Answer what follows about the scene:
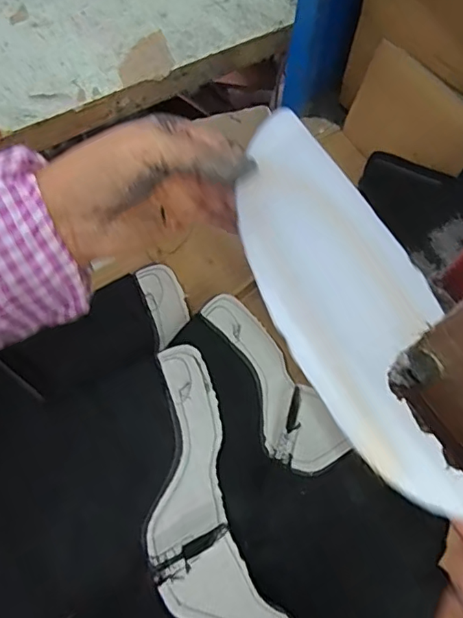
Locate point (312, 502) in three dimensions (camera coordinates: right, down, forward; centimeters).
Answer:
(6.0, 13.3, 40.0)

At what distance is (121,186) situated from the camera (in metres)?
0.27

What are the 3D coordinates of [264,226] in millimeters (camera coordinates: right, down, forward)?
(18, -45, 272)

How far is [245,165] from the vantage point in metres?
0.28

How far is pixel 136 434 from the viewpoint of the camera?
1.320 ft

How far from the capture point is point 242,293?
48.1 cm

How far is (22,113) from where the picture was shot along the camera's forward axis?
0.50 meters

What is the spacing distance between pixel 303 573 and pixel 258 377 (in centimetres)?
13.4

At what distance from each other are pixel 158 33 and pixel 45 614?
1.742ft

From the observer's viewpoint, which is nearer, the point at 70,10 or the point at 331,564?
the point at 331,564

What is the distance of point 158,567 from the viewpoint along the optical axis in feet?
1.22

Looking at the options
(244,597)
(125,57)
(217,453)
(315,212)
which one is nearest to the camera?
(315,212)

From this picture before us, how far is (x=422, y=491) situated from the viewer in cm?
23.8

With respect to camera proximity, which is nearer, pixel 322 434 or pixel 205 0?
pixel 322 434

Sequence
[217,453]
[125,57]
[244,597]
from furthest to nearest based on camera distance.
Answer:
[125,57] → [217,453] → [244,597]

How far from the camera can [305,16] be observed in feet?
1.46

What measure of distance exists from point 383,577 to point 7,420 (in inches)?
11.41

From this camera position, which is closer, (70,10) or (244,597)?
(244,597)

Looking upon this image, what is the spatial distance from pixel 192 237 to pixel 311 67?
21.5cm

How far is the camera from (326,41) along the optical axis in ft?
1.56

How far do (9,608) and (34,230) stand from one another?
25.0 centimetres

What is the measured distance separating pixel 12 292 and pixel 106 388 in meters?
0.15

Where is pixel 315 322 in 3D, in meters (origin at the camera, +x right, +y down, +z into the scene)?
(0.041, 0.005, 0.254)
